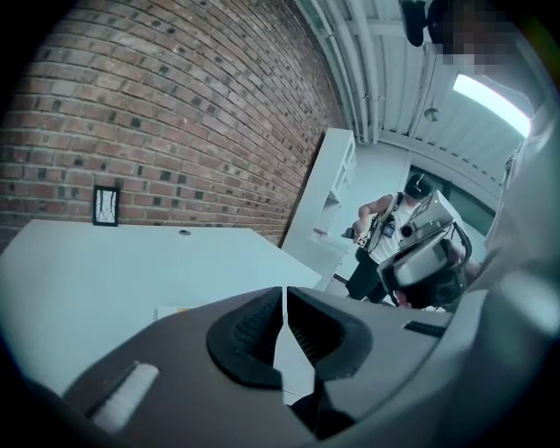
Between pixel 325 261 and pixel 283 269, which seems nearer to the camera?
pixel 283 269

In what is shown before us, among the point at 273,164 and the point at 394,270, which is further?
the point at 273,164

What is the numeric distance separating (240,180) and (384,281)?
0.84m

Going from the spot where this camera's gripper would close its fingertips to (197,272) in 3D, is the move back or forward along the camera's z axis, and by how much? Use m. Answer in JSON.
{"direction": "forward", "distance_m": 0.263}

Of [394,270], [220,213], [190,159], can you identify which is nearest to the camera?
[394,270]

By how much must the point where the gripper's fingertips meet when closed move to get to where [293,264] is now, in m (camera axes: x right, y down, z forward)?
(0.053, 0.172, 0.581)

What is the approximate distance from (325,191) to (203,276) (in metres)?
1.20

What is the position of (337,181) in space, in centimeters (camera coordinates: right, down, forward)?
(58.7, -44.2, 131.9)

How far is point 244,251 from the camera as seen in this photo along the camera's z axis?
0.63 metres

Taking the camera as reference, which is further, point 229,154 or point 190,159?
point 229,154

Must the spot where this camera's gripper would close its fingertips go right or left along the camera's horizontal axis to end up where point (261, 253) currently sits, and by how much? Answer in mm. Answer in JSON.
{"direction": "left", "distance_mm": 118}

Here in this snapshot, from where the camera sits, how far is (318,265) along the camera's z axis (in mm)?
1257

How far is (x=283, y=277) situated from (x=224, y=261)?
0.26m

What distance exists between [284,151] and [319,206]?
60.6 centimetres

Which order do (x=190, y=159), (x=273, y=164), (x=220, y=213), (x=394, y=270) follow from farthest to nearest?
(x=273, y=164) → (x=220, y=213) → (x=190, y=159) → (x=394, y=270)

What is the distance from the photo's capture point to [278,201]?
1.20 m

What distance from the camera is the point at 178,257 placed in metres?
0.39

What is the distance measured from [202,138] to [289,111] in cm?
68.5

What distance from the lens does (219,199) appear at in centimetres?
73.0

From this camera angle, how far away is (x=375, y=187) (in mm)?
2012

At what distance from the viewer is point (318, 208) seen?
4.182 ft

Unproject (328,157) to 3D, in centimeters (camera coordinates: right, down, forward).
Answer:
(47.0, -66.9, 122.2)

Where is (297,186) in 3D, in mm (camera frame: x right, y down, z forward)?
(165, -380, 1357)

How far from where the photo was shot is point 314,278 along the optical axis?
62.2 centimetres

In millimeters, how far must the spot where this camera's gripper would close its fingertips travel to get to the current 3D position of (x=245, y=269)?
436

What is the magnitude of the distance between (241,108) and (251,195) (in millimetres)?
555

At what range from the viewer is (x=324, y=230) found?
1.93 metres
